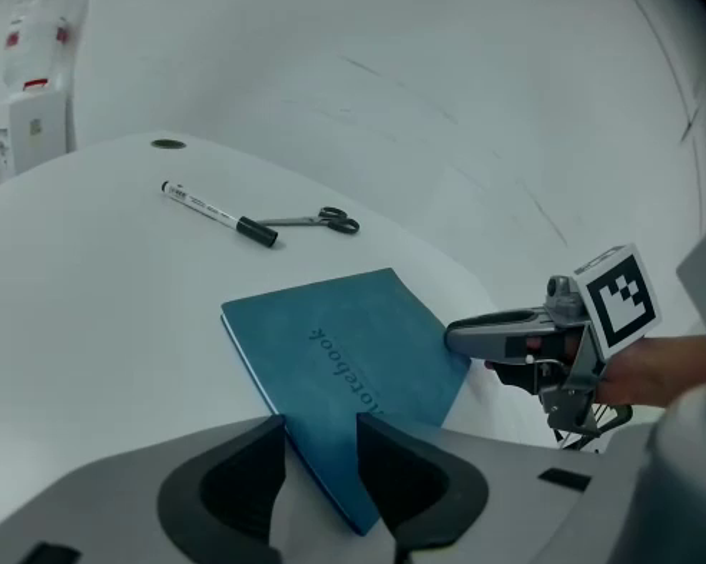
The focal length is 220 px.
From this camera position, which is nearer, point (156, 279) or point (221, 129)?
point (156, 279)

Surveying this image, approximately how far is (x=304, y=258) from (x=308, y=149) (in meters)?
0.525

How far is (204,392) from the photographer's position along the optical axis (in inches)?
3.46

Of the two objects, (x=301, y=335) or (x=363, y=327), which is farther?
(x=363, y=327)

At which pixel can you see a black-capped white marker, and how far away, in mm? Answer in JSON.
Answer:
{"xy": [218, 214], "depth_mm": 188}

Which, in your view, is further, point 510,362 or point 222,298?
point 510,362

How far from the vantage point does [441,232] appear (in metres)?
0.741

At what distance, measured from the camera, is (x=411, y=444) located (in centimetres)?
6.1

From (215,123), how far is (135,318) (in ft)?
2.369

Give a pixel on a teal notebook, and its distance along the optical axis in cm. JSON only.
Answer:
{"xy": [351, 358], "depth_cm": 13.0}

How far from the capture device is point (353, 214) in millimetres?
414

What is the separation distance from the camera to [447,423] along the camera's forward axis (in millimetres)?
147

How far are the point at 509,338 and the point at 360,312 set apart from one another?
13.4 centimetres

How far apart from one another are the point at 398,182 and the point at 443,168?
0.473 ft

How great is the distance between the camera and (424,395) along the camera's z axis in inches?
5.57

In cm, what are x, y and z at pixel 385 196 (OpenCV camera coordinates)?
(10.7, -26.9, 67.5)

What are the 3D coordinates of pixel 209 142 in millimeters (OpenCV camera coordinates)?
(-304, -325, 383)

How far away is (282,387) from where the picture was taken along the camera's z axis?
0.105 metres

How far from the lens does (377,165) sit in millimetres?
623
